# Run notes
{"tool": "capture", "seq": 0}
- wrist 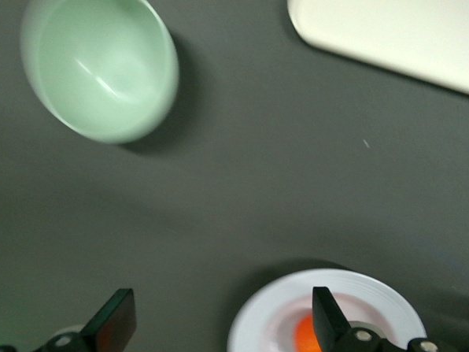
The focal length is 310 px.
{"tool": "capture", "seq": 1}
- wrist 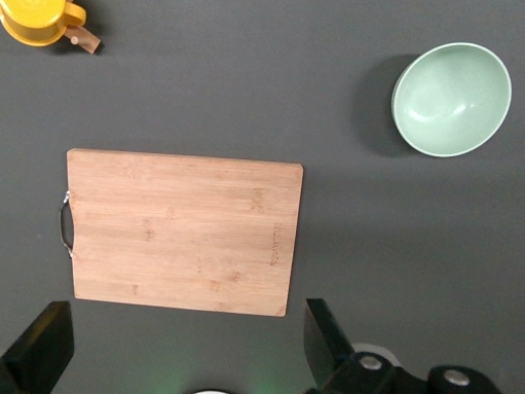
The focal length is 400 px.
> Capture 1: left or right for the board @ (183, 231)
It's left for the board @ (183, 231).
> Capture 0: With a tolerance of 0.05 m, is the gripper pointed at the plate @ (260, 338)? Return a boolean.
false
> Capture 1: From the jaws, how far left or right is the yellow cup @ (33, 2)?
Maybe 0.184 m left.
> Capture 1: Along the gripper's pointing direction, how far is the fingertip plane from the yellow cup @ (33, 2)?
About 0.278 m along the axis.
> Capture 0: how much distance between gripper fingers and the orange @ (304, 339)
I estimate 0.199 m.
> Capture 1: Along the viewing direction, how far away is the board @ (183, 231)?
The board @ (183, 231) sits about 0.580 m away.
